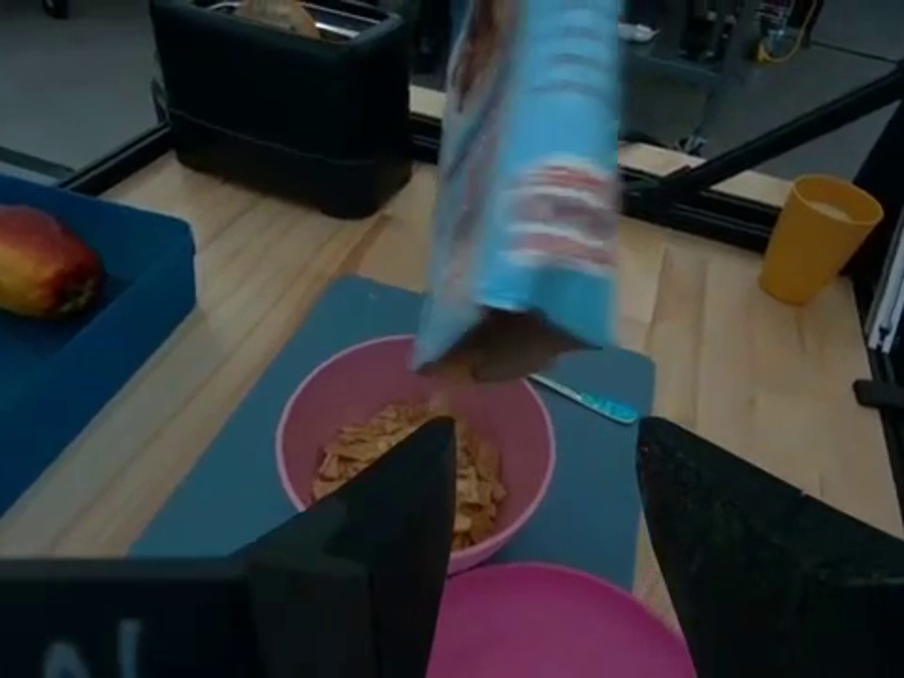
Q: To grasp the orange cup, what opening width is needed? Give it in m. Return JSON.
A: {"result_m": 0.073}
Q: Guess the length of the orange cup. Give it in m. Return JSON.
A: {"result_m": 0.124}
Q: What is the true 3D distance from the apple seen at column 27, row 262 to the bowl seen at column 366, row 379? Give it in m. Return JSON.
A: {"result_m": 0.256}
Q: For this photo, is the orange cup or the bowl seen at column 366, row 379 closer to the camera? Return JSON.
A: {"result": "bowl"}
